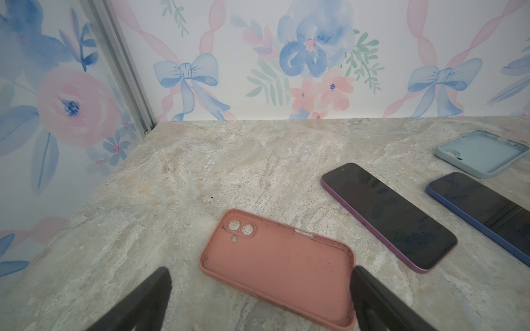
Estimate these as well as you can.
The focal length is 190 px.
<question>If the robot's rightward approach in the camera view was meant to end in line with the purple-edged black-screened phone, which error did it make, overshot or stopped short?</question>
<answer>stopped short</answer>
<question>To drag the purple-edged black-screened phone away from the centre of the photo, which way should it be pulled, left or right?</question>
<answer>right</answer>
